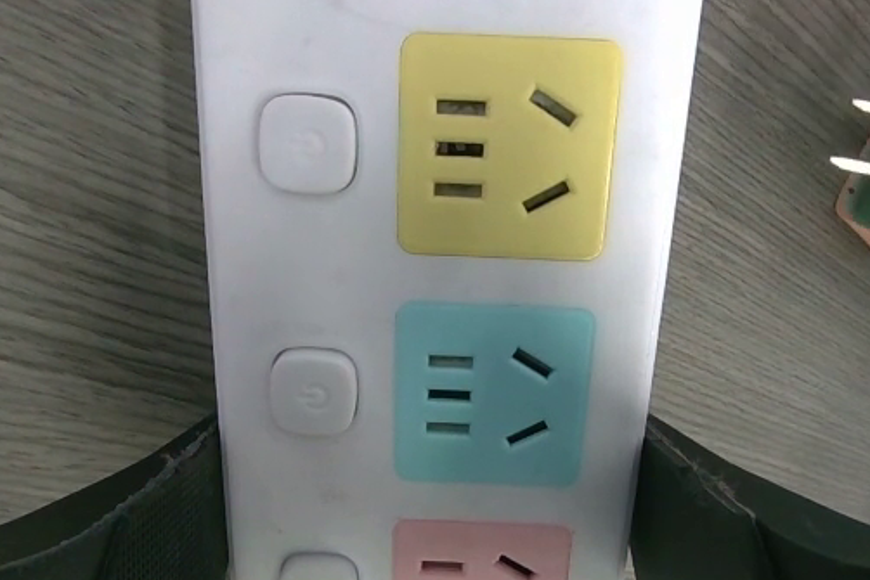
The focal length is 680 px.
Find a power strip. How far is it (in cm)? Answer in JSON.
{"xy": [444, 106], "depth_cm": 10.4}
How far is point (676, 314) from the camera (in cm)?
20.8
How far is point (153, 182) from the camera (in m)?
0.130
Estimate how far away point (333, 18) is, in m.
0.101
